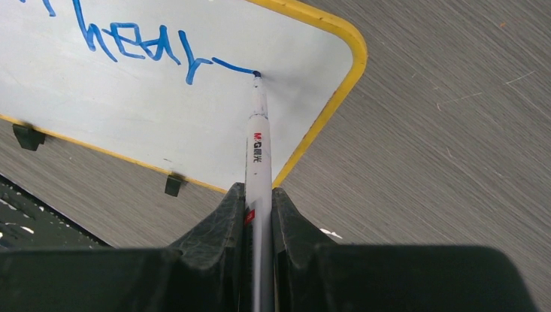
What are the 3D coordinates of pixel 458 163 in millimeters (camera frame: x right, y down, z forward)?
(186, 8, 336)

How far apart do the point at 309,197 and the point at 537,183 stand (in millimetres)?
239

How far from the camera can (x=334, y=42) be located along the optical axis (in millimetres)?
144

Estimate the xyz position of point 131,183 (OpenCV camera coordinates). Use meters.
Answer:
(-0.147, 0.028, 0.327)

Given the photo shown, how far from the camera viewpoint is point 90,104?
23.6 cm

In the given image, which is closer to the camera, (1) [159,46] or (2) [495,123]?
(1) [159,46]

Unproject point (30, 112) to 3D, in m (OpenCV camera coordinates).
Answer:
(-0.208, -0.037, 0.266)

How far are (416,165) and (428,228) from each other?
0.073m

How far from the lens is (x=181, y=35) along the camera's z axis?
0.533 feet

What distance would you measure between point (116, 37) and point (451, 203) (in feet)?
1.117

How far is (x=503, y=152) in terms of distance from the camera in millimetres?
335

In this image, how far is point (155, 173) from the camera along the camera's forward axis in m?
0.326

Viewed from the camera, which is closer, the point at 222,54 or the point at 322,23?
the point at 322,23

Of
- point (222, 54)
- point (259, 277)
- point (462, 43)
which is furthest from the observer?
point (462, 43)

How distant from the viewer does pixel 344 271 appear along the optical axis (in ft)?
0.110

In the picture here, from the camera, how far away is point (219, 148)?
0.248 metres

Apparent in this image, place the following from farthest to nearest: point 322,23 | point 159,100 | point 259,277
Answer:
point 159,100
point 322,23
point 259,277

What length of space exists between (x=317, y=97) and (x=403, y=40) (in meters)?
0.182

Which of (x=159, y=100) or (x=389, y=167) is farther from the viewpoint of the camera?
(x=389, y=167)

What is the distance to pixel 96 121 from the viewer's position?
0.254m

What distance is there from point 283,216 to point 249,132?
4.6cm

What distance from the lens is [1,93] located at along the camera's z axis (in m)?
0.253

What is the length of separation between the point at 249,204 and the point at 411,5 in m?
0.277
